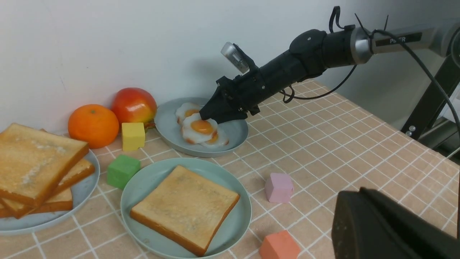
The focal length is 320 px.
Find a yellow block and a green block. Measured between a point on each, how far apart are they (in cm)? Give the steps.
Yellow block: at (133, 131), depth: about 56.5 cm
Green block: at (123, 167), depth: about 48.9 cm
Difference across the image: about 5.5 cm
Depth difference = 56.5 - 48.9 = 7.6 cm
Distance = sqrt(difference across the image^2 + depth difference^2) = sqrt(5.5^2 + 7.6^2) = 9.4 cm
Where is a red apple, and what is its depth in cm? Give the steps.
Position in the image: (134, 103)
Edge pixels: (113, 102), (156, 110)
Apparent size = sqrt((156 - 113)^2 + (110 - 102)^2) = 44 px
True size: about 7.7 cm
Distance from the camera = focal length * true size / apparent size = 320 * 7.7 / 44 = 56.0 cm
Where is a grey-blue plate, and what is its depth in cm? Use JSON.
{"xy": [235, 128], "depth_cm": 69.5}
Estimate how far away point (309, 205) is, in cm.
57.5
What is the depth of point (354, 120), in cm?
89.4
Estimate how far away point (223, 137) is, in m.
0.66
